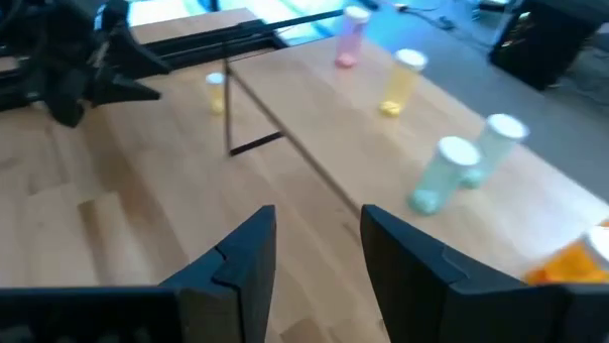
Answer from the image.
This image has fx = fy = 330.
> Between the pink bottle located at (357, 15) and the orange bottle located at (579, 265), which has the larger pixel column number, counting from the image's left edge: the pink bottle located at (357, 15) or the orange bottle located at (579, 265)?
The orange bottle
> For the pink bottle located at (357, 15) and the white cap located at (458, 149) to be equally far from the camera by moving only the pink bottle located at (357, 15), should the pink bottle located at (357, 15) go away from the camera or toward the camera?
Toward the camera
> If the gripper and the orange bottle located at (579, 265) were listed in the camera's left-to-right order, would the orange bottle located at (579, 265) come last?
Yes
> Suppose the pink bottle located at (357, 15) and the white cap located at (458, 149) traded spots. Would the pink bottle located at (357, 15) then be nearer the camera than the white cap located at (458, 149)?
Yes
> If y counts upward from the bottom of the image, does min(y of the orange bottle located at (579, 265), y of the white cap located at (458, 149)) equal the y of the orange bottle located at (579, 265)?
Yes
